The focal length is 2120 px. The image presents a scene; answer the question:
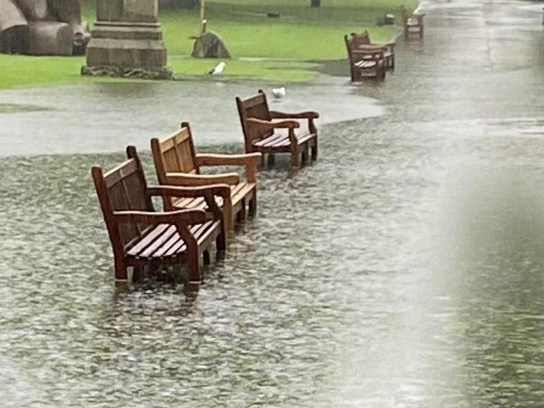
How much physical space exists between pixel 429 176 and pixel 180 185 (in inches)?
237

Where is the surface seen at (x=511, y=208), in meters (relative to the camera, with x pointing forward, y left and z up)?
(19.44, -2.19, -0.04)

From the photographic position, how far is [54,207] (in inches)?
762

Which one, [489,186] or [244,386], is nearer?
[244,386]

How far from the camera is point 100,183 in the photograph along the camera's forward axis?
14.3 metres

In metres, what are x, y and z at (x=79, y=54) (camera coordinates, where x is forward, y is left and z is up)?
(50.02, 4.55, 3.53)

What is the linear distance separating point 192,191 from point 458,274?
89.2 inches

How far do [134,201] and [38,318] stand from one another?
272 cm

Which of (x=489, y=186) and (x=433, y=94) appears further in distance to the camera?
(x=433, y=94)

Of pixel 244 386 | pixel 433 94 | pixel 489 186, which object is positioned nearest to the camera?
pixel 244 386

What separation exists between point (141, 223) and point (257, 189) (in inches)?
207

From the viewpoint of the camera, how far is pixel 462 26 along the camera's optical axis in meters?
75.0

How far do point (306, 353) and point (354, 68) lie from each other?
29.6m

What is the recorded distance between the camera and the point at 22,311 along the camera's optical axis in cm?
1352

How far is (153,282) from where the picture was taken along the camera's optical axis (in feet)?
48.5

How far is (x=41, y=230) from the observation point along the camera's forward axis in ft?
58.0

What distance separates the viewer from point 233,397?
35.6ft

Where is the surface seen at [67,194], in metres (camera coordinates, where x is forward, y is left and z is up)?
(20.40, 1.96, 0.09)

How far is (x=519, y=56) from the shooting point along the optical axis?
174ft

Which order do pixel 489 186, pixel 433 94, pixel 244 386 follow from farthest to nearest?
pixel 433 94
pixel 489 186
pixel 244 386

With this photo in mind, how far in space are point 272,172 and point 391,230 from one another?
17.8 ft

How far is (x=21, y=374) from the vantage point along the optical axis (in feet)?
37.5
